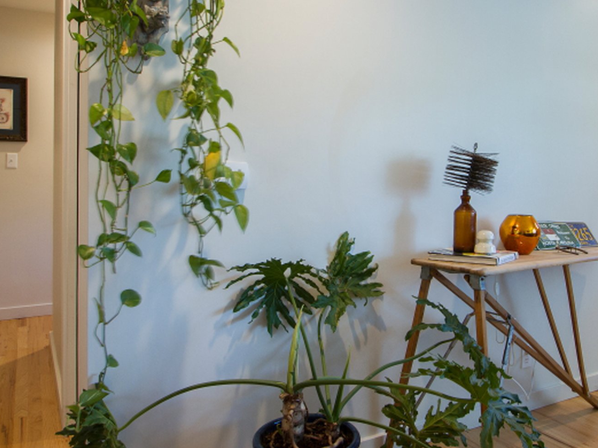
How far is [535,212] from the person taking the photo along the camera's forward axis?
2.52 m

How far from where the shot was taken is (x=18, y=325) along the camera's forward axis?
424 cm

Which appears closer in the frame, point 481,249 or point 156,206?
point 156,206

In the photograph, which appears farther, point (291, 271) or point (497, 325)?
point (497, 325)

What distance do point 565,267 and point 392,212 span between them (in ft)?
2.97

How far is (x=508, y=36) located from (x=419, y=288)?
1178mm

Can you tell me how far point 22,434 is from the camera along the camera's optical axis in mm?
2480

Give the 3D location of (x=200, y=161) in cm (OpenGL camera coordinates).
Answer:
(-29, 19, -177)

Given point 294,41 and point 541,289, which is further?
point 541,289

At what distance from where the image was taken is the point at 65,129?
85.6 inches

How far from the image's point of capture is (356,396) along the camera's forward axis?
82.6 inches

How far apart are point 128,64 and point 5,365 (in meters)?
2.36

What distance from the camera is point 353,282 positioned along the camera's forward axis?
185 cm

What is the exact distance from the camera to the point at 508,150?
2.42 m

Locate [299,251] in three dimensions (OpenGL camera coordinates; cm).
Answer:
(1, -9, -196)

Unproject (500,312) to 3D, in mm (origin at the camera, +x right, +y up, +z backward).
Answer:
(748, -324, -2046)

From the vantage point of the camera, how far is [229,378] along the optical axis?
6.29 ft

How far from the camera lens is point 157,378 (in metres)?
1.78

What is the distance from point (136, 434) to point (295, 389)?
508mm

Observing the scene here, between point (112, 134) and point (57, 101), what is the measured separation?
5.26 ft

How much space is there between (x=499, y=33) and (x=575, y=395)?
5.75 ft
